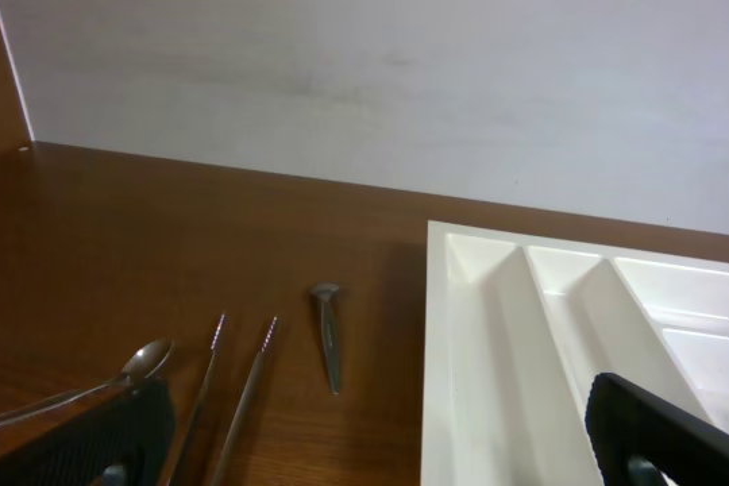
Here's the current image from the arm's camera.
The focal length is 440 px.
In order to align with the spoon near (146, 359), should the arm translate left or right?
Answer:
Left
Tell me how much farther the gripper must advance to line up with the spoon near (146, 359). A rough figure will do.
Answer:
7 inches
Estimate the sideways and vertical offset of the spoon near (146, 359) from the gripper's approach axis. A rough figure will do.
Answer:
Left by 7 inches and down by 5 inches
